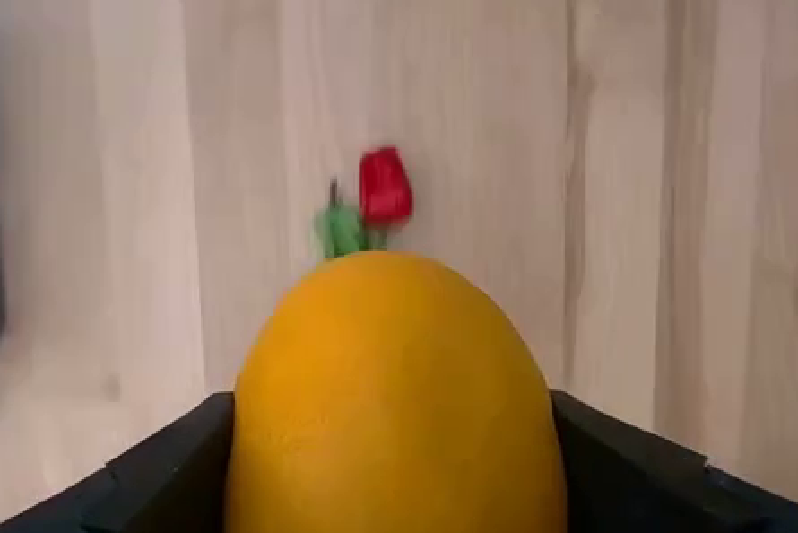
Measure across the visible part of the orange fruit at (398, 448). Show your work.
True span ≈ 4.9 cm
Edges: (234, 448), (558, 448)
Span in pixels = 558 − 234 = 324 px
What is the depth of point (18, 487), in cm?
31.8
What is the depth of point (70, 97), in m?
0.292
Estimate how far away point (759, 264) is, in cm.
29.0
